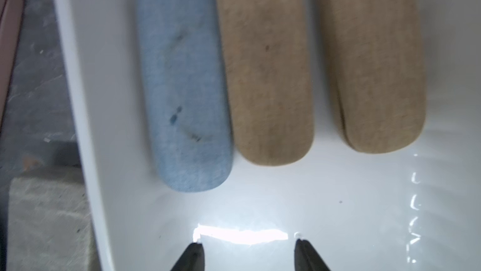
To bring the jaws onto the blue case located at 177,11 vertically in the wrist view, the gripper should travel 9.2 centimeters up.
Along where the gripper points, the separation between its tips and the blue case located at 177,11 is 10.0 centimeters.
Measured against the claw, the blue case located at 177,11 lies left.
